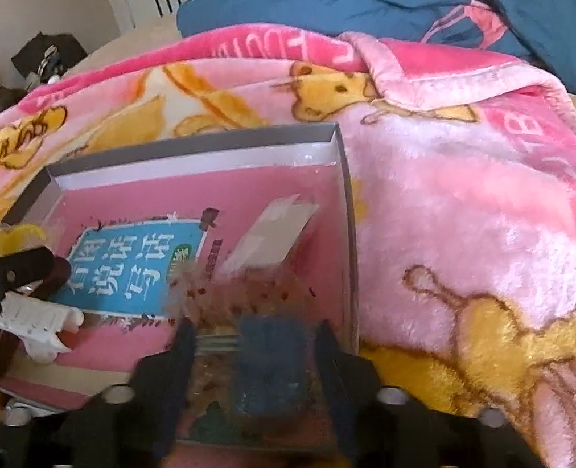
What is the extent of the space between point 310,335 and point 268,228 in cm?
9.0

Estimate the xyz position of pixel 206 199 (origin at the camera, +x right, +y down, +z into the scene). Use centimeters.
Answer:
(-6.5, -2.8, 27.5)

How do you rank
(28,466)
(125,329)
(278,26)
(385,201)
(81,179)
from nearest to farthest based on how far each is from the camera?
(28,466)
(125,329)
(385,201)
(81,179)
(278,26)

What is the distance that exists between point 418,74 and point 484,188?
0.187 metres

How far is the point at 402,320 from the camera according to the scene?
18.1 cm

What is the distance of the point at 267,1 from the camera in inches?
16.69

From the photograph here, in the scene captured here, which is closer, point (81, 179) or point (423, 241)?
point (423, 241)

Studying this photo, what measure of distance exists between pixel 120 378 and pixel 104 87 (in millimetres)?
505

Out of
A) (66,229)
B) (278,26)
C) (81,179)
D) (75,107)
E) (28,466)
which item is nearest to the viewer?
(28,466)

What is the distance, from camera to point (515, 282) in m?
0.179

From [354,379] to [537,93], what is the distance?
0.437m

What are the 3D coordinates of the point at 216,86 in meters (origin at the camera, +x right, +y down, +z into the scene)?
(-0.091, -0.194, 0.424)

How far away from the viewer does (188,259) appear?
22.9cm

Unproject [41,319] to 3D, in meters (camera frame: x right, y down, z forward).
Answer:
(-0.146, 0.051, 0.167)

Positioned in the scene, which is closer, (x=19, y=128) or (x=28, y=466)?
(x=28, y=466)

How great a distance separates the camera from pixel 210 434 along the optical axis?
123mm

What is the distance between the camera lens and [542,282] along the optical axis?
176 millimetres

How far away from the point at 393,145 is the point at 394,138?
0.039 ft

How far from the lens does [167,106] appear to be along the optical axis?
426 mm

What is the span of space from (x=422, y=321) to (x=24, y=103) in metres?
0.772

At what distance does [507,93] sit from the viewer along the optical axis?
329 mm

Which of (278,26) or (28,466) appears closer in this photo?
(28,466)

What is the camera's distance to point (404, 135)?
0.279m
